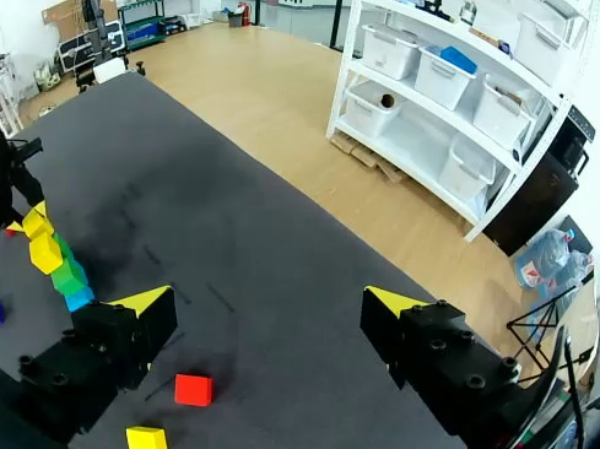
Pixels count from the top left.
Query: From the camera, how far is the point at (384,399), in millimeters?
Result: 231
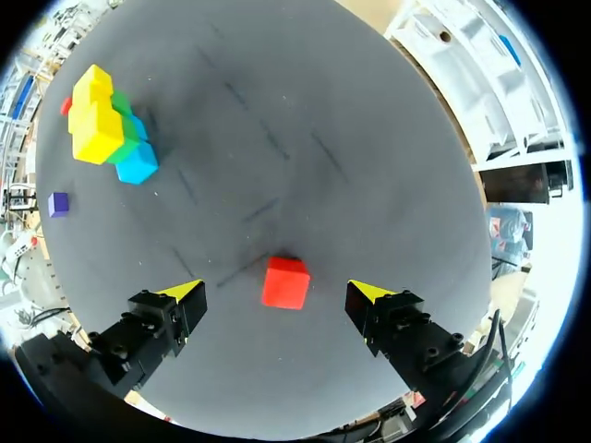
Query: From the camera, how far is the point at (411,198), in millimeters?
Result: 160
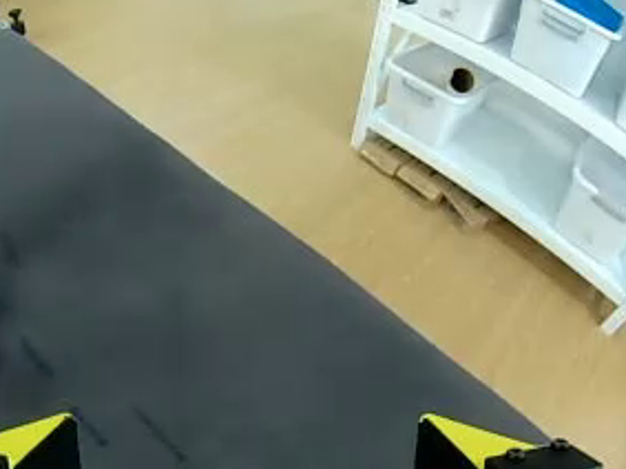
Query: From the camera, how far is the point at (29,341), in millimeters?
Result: 284
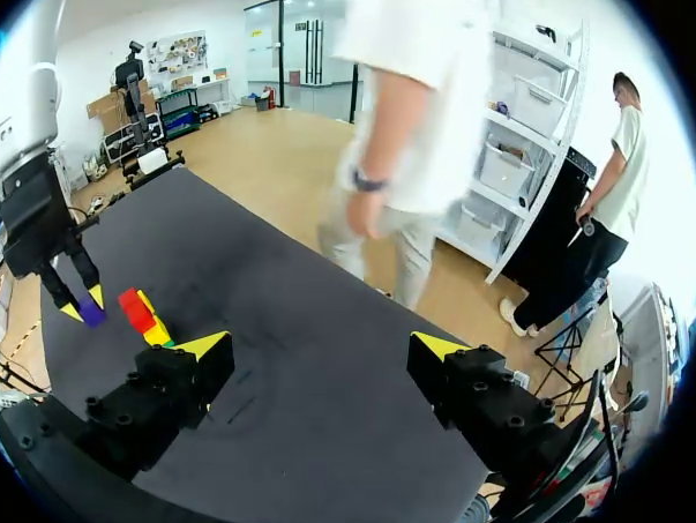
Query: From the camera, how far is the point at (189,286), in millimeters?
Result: 394
